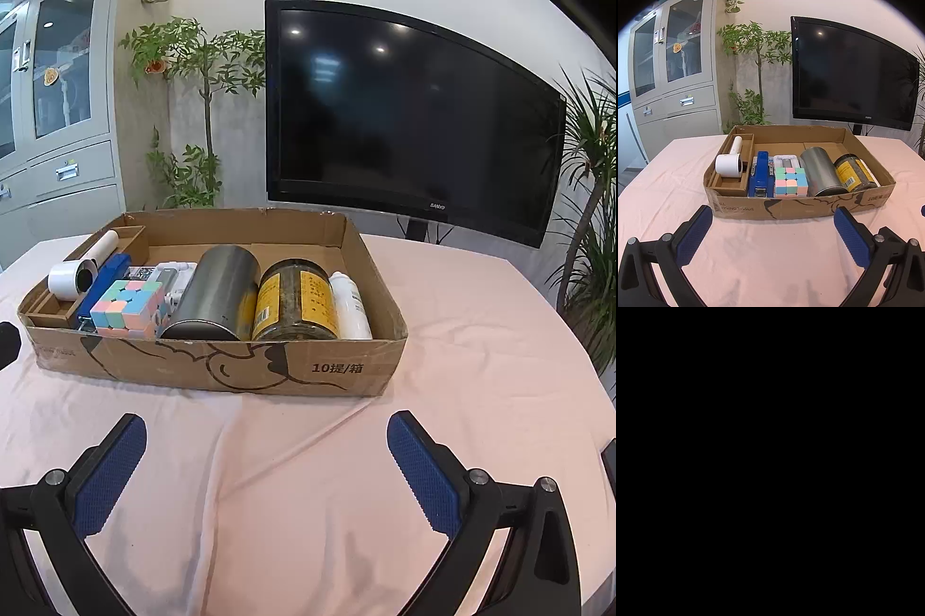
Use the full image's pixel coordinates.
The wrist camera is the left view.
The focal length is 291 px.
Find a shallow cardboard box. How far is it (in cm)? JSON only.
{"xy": [217, 369], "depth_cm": 29.4}
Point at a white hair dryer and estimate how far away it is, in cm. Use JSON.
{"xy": [73, 280], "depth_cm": 32.5}
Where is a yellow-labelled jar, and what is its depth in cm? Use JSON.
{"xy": [298, 303], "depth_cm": 31.1}
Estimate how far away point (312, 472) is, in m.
0.253
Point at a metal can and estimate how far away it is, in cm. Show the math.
Position in the image: (217, 293)
Edge pixels: (185, 289), (256, 300)
Apparent size = √((256 - 185)² + (300 - 289)²) = 72 px
Physical size ≈ 8.7 cm
Depth = focal length · physical size / apparent size = 291 · 8.7 / 72 = 35.2 cm
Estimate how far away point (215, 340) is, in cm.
29.8
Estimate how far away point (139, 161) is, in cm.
84.1
